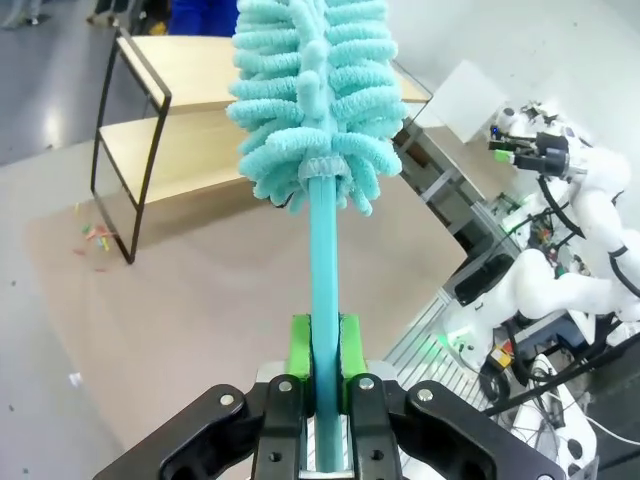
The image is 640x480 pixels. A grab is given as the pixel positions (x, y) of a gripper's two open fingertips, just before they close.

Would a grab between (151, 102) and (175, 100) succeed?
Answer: Yes

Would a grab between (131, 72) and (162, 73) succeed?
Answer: Yes

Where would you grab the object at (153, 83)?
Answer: [[135, 86], [170, 85]]

